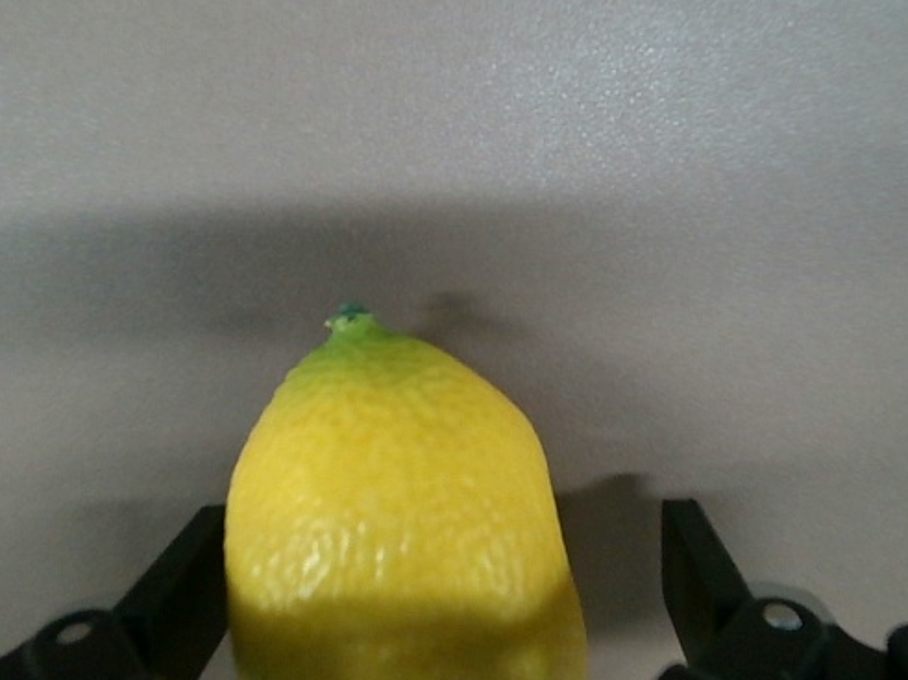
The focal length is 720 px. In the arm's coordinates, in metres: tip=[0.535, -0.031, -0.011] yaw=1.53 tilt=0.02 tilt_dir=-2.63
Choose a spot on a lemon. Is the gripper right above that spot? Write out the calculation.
Lemon: pixel (394, 549)
Spot straight below the gripper: (452, 512)
Offset right in the picture ≈ -0.004 m
Offset up in the picture ≈ 0.022 m, after correcting for the viewing angle (in raw pixels, the point is below the landing spot)
Picture right, in the arm's axes = (cos(yaw), sin(yaw)) = (cos(1.53), sin(1.53)) = (0.041, 0.999)
Picture up, in the arm's axes = (-sin(yaw), cos(yaw)) = (-0.999, 0.041)
Move = offset right × picture right + offset up × picture up = -0.004 × (0.041, 0.999) + 0.022 × (-0.999, 0.041) = (-0.022, -0.003) m
New position = tip + move = (0.535, -0.031) + (-0.022, -0.003) = (0.513, -0.034) m
Distance to move = √((-0.022)² + (-0.003)²) = 0.022 m
Lined up (within 0.02 m)? 0.022 ≥ 0.02, so no
